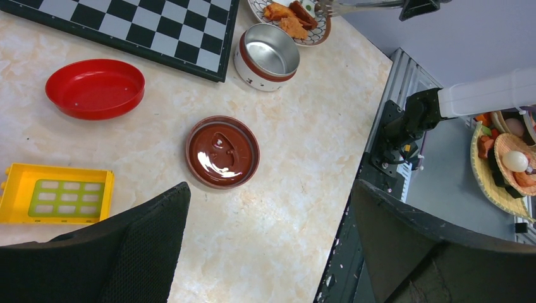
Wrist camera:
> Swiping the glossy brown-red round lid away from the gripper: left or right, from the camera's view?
Left.
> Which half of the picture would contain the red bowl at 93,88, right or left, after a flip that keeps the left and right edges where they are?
Left.
